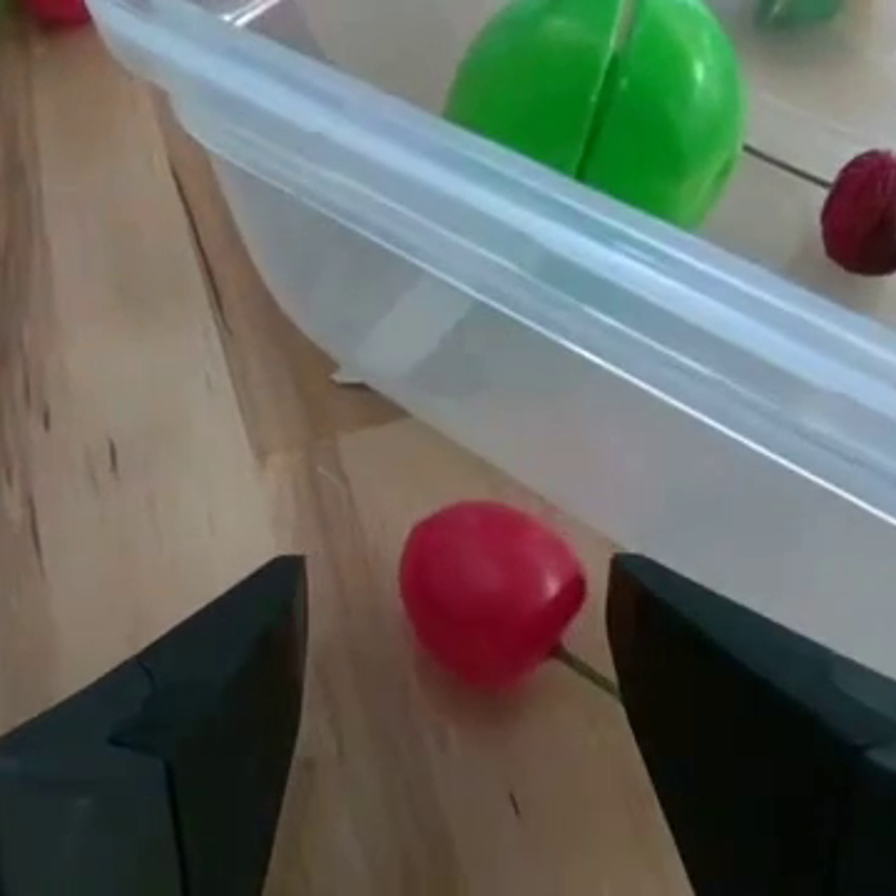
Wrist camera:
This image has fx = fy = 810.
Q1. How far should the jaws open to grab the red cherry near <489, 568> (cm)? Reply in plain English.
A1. The width across the red cherry near <489, 568> works out to 2.5 centimeters.

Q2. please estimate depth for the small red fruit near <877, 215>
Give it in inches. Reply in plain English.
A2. From the viewpoint of this photo, the small red fruit near <877, 215> is 5.9 inches away.

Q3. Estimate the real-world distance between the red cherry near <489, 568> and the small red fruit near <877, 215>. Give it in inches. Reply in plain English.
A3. The actual distance between the red cherry near <489, 568> and the small red fruit near <877, 215> is close to 4.2 inches.

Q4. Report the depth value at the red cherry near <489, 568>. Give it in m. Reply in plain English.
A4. In camera coordinates, the red cherry near <489, 568> has a depth of 0.108 meters.

